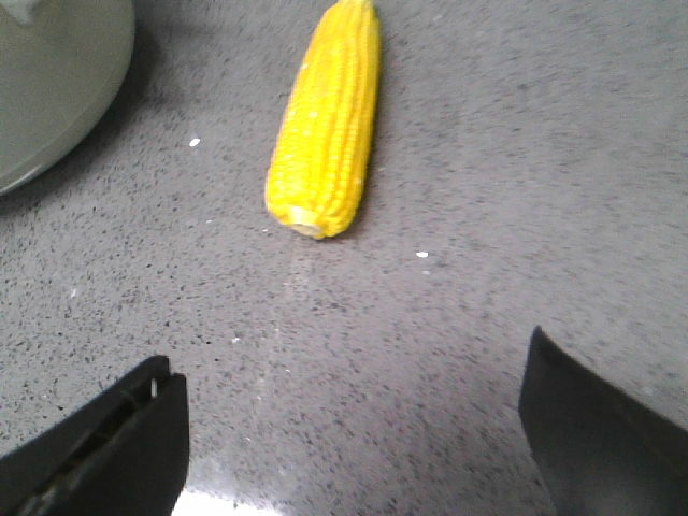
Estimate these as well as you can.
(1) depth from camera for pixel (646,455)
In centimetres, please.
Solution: 7.2 centimetres
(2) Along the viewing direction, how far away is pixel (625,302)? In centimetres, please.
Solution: 27.9 centimetres
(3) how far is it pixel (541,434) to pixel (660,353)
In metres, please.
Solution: 0.202 metres
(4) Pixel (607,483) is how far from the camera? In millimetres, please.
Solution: 83 millimetres
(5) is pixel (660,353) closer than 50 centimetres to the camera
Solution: Yes
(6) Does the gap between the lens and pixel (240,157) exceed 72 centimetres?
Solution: No
